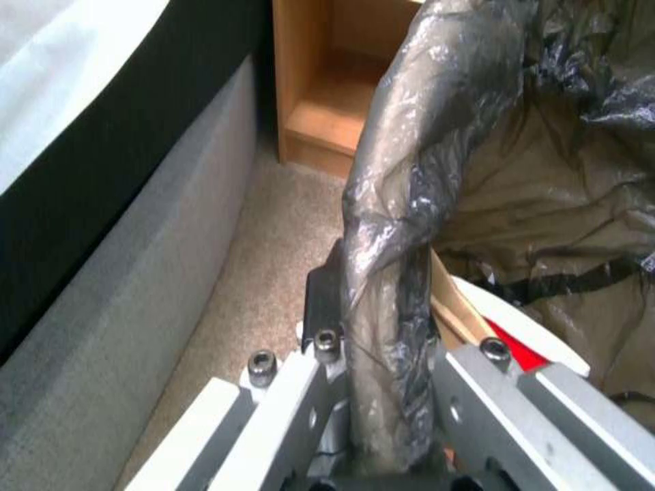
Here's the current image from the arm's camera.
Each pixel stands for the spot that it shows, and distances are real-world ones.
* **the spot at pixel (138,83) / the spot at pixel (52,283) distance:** 14 centimetres
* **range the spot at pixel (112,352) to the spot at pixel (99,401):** 4 centimetres
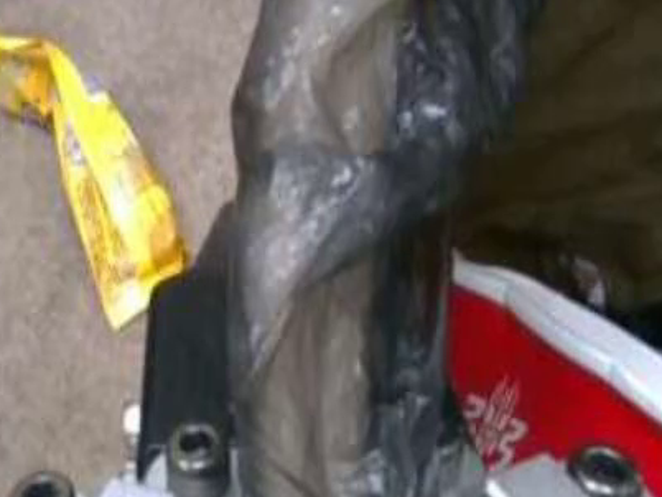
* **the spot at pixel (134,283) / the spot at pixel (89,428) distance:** 7 centimetres
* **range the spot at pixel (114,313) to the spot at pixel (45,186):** 10 centimetres
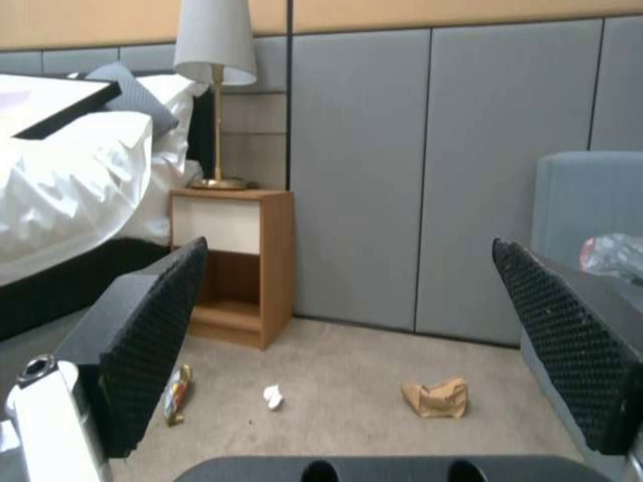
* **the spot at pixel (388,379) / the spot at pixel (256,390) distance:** 42 centimetres
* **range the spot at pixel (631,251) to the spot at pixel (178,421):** 116 centimetres
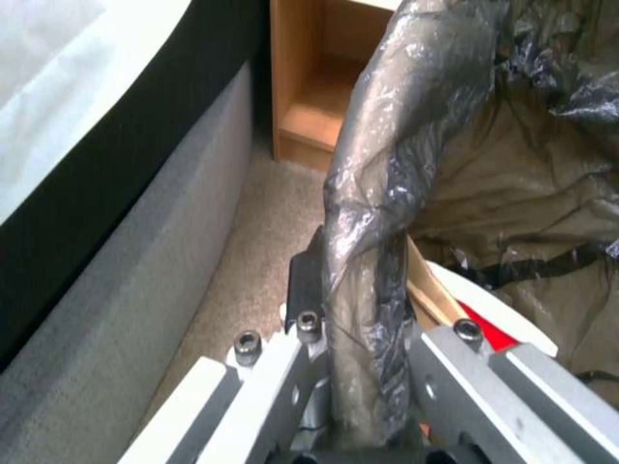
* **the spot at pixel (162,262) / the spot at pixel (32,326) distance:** 13 centimetres
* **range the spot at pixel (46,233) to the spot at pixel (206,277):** 27 centimetres
